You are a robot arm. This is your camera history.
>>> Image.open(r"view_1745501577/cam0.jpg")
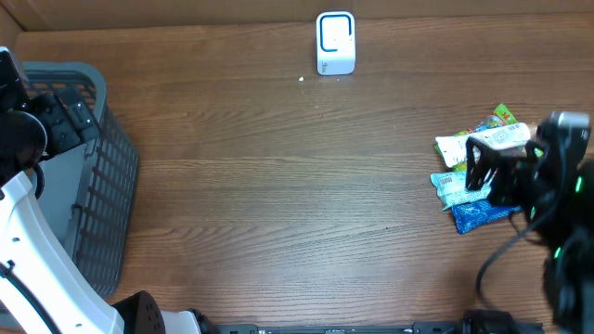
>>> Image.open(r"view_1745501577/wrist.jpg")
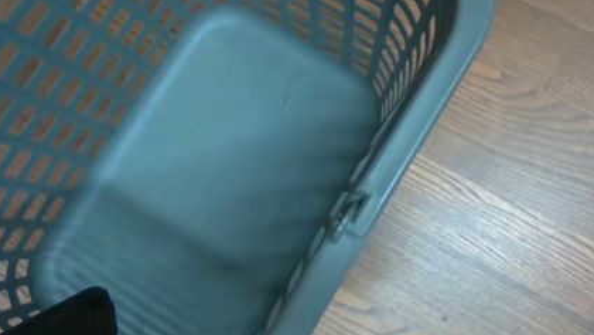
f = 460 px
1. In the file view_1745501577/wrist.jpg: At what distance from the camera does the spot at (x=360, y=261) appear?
47.1 cm
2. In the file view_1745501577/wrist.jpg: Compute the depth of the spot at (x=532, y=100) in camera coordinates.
46.5 cm
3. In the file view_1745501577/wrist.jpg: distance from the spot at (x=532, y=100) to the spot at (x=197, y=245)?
38.4 cm
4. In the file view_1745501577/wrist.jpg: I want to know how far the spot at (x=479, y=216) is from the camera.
45.9 cm
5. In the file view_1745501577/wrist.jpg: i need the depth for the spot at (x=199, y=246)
48.6 cm
